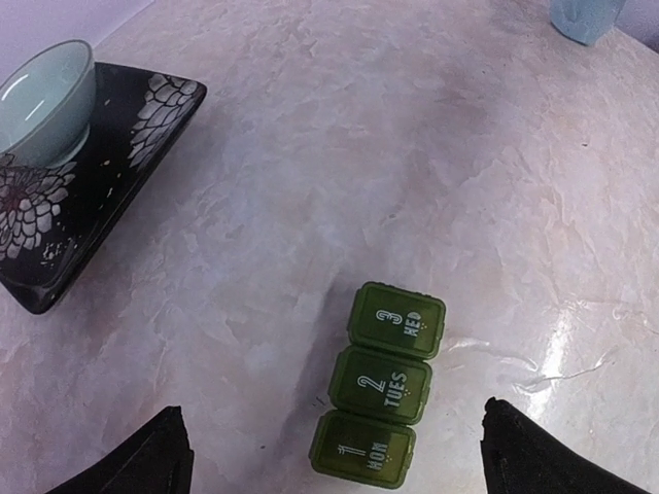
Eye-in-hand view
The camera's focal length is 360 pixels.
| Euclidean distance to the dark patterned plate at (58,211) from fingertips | 24 centimeters |
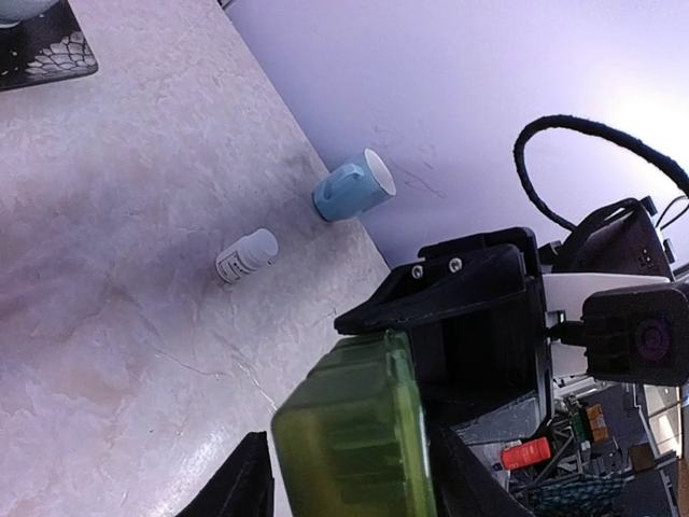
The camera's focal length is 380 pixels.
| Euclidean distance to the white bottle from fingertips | 27 centimeters |
